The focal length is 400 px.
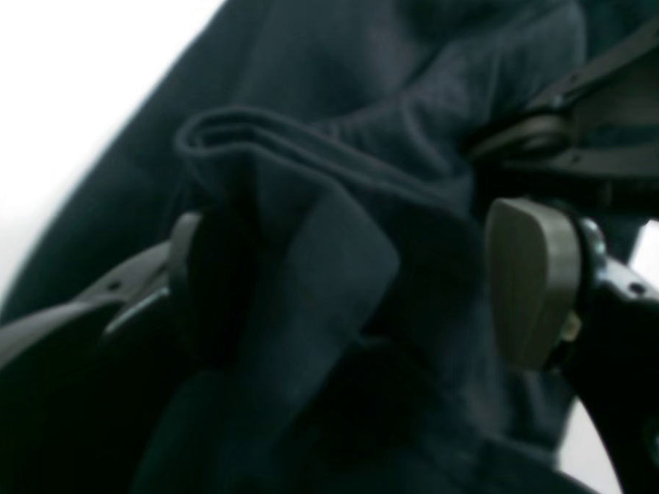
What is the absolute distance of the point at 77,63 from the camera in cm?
13.5

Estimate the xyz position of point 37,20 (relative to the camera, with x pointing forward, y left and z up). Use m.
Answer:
(0.133, 0.088, 0.069)

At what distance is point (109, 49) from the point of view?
0.137m

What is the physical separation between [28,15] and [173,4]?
4.1cm

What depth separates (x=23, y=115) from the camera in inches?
5.23

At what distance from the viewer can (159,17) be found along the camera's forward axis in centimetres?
14.1

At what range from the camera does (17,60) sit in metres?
0.132

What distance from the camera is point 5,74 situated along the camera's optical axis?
13.2cm

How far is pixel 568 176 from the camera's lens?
0.138m

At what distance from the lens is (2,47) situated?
132 millimetres

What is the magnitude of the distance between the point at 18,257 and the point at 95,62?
65 millimetres

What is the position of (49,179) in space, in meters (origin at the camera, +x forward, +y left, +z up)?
(0.134, 0.085, 0.021)

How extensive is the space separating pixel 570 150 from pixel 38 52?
18.0cm

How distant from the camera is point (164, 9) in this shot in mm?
142

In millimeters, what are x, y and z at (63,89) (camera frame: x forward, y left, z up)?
(135, 81, 49)
